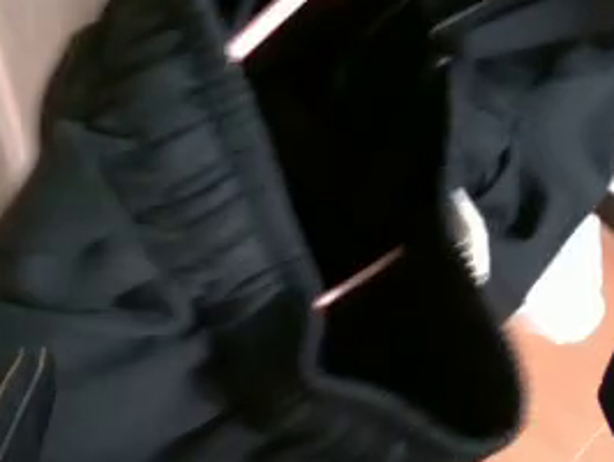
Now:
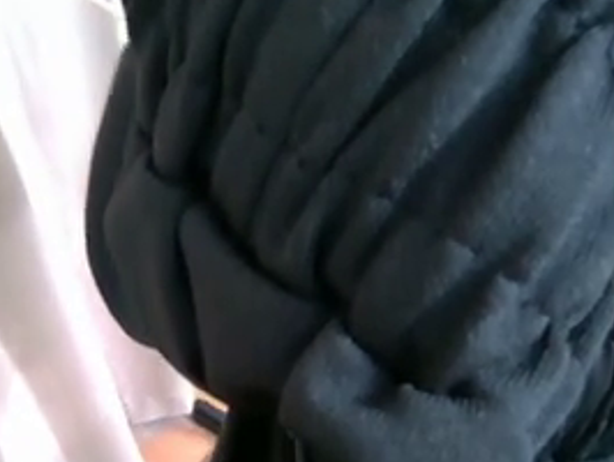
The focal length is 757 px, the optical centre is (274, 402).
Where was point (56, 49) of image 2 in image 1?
out of view
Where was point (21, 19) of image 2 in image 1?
out of view
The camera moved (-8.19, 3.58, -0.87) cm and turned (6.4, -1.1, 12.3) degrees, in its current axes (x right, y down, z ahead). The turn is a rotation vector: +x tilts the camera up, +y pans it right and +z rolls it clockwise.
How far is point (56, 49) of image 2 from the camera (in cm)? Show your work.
Match in image 1: out of view, so can't triangulate
Depth by eye ≈ 75.2 cm
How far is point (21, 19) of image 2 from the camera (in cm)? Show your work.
Match in image 1: out of view, so can't triangulate
Depth by eye ≈ 70.5 cm
